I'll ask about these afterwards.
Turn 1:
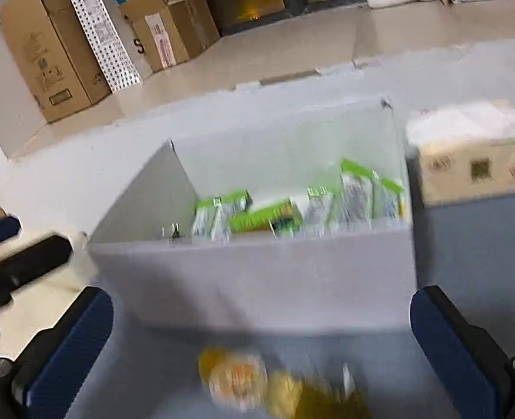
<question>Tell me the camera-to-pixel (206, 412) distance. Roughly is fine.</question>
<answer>272 millimeters</answer>
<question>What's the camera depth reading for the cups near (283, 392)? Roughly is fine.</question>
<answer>241 millimeters</answer>
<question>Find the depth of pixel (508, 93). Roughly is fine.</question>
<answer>393 millimeters</answer>
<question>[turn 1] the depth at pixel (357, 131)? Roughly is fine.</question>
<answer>385 millimeters</answer>
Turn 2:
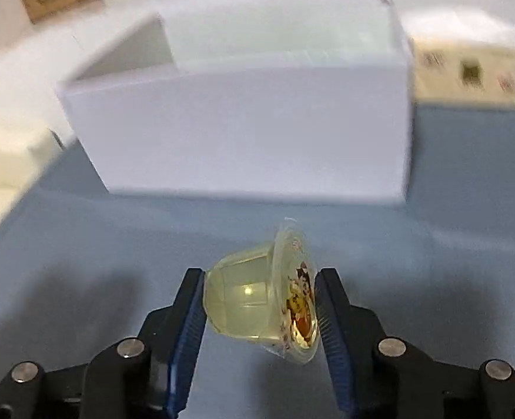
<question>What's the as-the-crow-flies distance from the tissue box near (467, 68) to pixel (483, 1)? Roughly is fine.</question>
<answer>174 millimeters</answer>
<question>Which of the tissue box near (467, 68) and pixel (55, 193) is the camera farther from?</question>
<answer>pixel (55, 193)</answer>
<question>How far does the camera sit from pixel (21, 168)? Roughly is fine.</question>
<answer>819 millimeters</answer>
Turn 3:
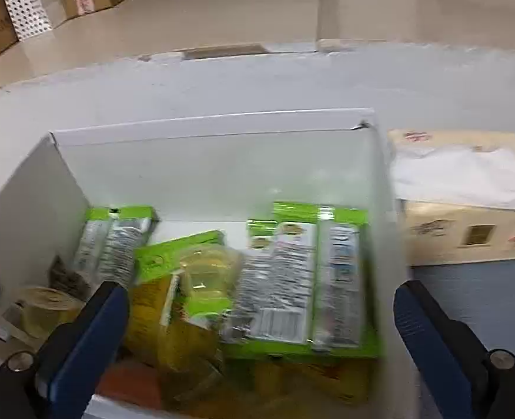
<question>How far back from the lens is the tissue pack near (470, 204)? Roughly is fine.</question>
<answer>219 millimeters</answer>
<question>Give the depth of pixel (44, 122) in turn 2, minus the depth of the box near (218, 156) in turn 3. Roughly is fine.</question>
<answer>527 millimeters</answer>
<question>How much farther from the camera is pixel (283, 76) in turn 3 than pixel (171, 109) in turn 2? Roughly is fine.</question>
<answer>91 millimeters</answer>
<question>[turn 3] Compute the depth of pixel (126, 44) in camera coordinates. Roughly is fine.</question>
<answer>402 millimeters</answer>
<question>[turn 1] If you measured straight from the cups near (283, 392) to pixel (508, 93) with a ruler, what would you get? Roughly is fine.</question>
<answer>463 millimeters</answer>
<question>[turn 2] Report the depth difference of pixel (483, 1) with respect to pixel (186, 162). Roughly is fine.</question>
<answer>69 millimeters</answer>
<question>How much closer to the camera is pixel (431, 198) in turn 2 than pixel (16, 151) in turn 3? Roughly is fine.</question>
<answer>235 millimeters</answer>
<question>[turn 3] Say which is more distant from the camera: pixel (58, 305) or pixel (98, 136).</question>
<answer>pixel (98, 136)</answer>
